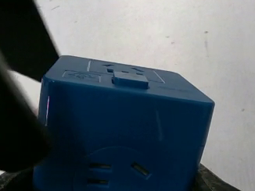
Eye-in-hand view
Prompt: Out of the surface at column 171, row 14 and the cube at pixel column 123, row 150, which one is the farther away? Tell me briefly.
Response: the surface at column 171, row 14

Prompt: Depth estimate for the surface at column 218, row 67, please. Tell me briefly.
Response: Estimated at 27.6 cm.

Prompt: What is the depth value of the surface at column 147, row 160? Answer in a sentence.
Response: The camera is 10.7 cm from the surface at column 147, row 160.

